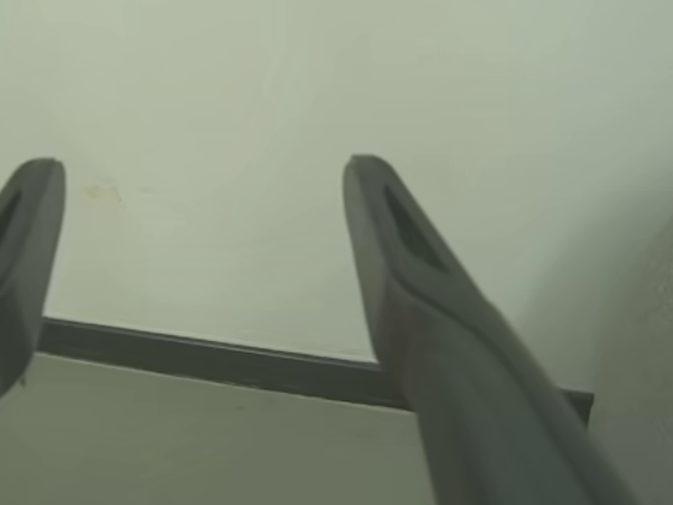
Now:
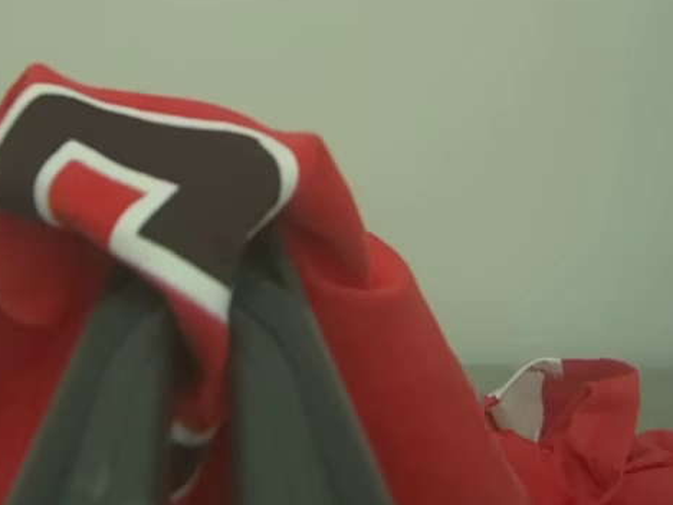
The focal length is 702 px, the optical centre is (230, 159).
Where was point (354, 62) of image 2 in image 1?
out of view
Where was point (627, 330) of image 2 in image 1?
out of view
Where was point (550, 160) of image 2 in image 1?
out of view
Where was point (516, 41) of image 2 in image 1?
out of view
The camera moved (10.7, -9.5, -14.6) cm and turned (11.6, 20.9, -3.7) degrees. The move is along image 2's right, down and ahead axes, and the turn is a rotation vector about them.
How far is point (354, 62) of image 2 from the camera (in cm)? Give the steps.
In image 1: out of view, so can't triangulate
Depth ≈ 52.2 cm
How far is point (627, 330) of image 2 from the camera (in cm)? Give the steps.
In image 1: out of view, so can't triangulate
Depth ≈ 59.0 cm
